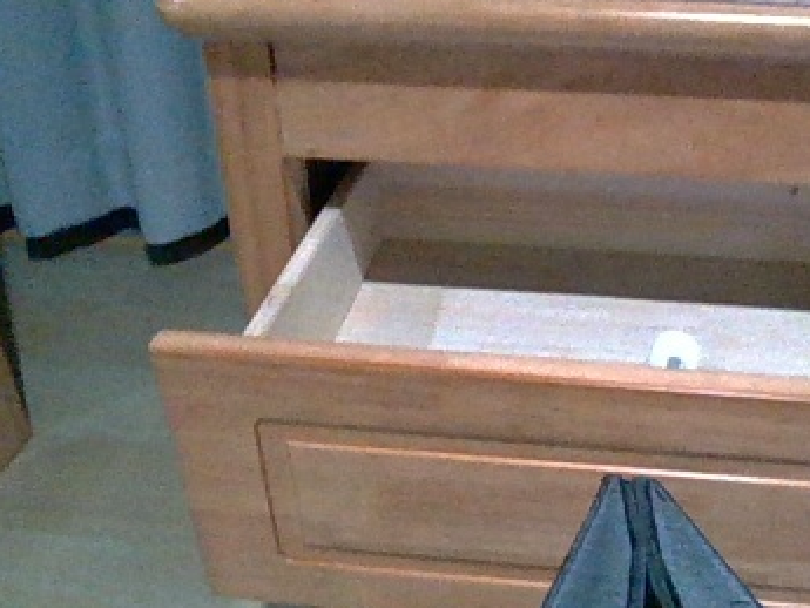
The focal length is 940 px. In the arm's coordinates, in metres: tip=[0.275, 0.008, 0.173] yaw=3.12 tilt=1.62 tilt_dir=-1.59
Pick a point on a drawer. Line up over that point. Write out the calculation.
Drawer: at (400, 491)
Going straight down, the gripper lands: below the image
Error right in the image ≈ -0.060 m
Error up in the image ≈ 0.227 m
Image right, in the arm's axes = (cos(yaw), sin(yaw)) = (cos(3.12), sin(3.12)) = (-1.000, 0.022)
Image up, in the arm's axes = (-sin(yaw), cos(yaw)) = (-0.022, -1.000)
Move = error right × image right + error up × image up = -0.060 × (-1.000, 0.022) + 0.227 × (-0.022, -1.000) = (0.055, -0.228) m
New position = tip + move = (0.275, 0.008) + (0.055, -0.228) = (0.330, -0.220) m
Distance to move = √(0.055² + (-0.228)²) = 0.235 m
Lined up before the move (within 0.02 m)? 0.235 ≥ 0.02, so no
